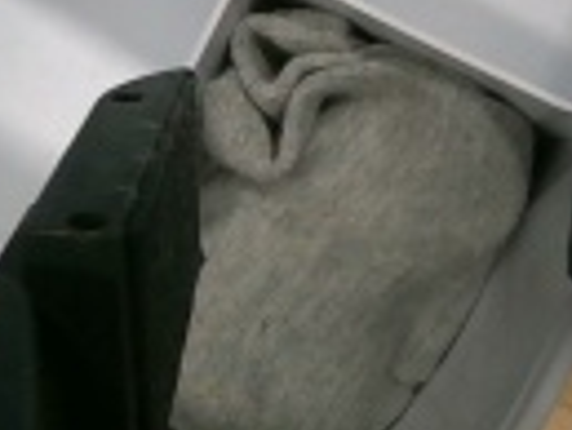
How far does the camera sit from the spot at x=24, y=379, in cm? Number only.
6.2
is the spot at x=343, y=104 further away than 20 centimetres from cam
no
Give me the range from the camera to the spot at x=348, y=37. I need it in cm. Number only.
15.2
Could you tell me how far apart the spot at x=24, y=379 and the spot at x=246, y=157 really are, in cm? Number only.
9.2
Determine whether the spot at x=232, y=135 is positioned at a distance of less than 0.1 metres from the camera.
no
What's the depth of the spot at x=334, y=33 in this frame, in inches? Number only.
6.0
